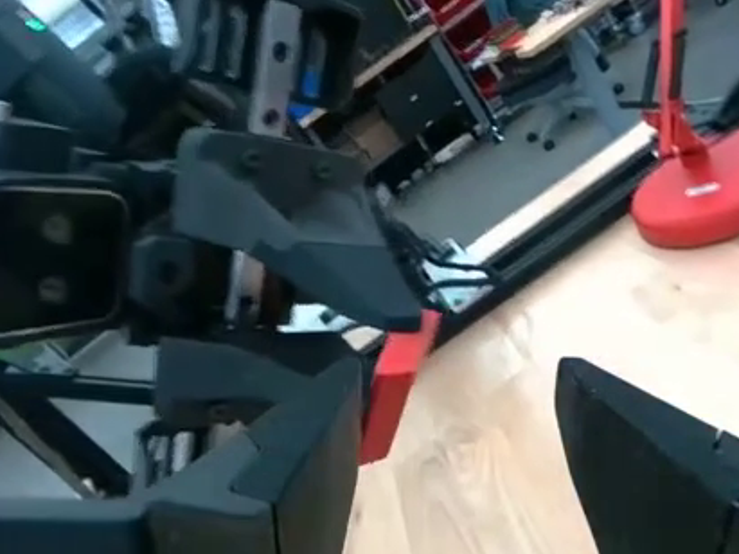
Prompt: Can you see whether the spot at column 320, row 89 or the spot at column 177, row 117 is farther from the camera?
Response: The spot at column 177, row 117.

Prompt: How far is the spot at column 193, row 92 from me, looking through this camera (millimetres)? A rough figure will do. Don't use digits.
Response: Two hundred seventy-six millimetres.

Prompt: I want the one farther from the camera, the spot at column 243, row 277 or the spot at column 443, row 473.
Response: The spot at column 443, row 473.

